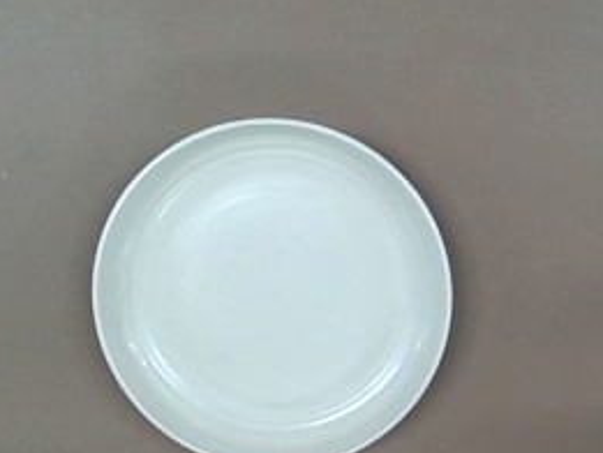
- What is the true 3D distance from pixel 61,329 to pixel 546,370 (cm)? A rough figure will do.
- 29 centimeters.
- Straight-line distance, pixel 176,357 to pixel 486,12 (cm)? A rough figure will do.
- 26 centimeters.
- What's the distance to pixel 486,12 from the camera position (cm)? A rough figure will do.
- 50 centimeters.
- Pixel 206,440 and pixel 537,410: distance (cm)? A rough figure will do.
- 20 centimeters.
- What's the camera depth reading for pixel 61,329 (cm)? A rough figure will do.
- 53 centimeters.
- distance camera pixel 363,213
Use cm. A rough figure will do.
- 51 centimeters.
